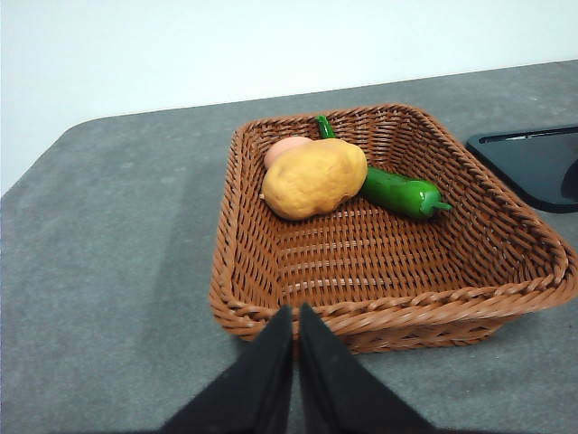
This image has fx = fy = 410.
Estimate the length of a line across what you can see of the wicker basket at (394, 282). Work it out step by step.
True size ≈ 19.2 cm
Edges: (217, 240), (537, 216)
Size in pixels = sqrt((537 - 217)^2 + (240 - 216)^2) = 321 px
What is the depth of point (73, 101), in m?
0.660
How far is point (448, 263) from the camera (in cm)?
30.0
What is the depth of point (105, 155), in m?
0.552
